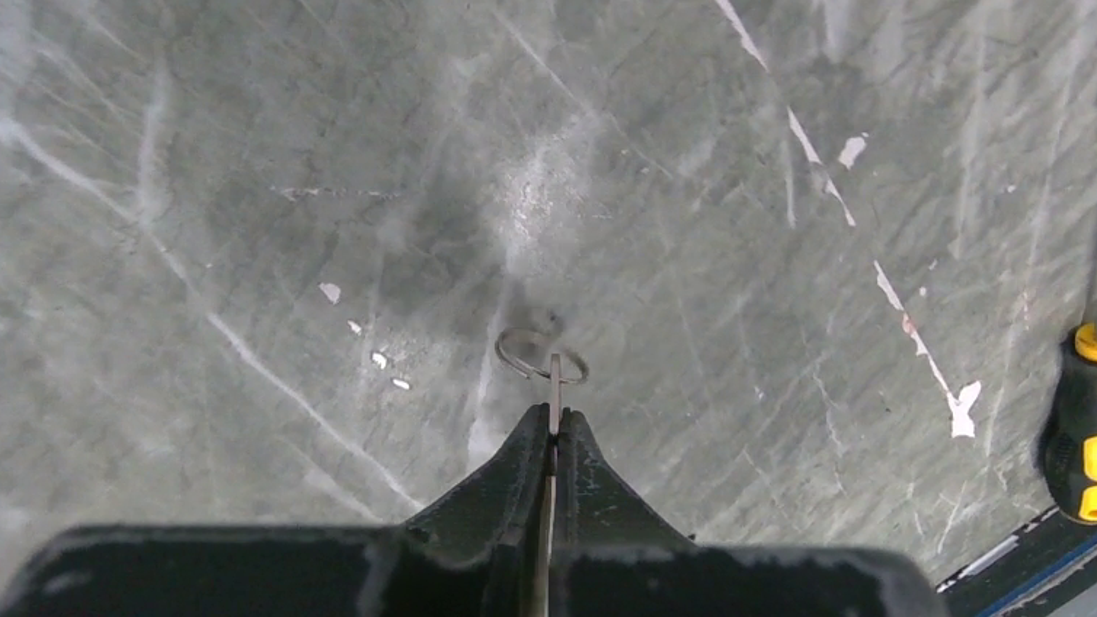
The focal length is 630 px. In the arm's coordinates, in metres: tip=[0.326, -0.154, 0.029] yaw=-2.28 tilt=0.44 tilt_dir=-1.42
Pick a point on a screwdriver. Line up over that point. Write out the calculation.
Screwdriver: pixel (1090, 450)
Spot straight below the gripper: (539, 375)
Error right in the picture ≈ 0.210 m
Error up in the picture ≈ -0.064 m
Picture right, in the arm's axes = (cos(yaw), sin(yaw)) = (cos(-2.28), sin(-2.28)) = (-0.651, -0.759)
Picture up, in the arm's axes = (-sin(yaw), cos(yaw)) = (0.759, -0.651)
Move = error right × picture right + error up × picture up = 0.210 × (-0.651, -0.759) + (-0.064) × (0.759, -0.651) = (-0.185, -0.118) m
Target = tip + move = (0.326, -0.154) + (-0.185, -0.118) = (0.141, -0.272) m
Length of the move = √((-0.185)² + (-0.118)²) = 0.219 m
Lined up before the move (within 0.02 m)? 0.219 ≥ 0.02, so no
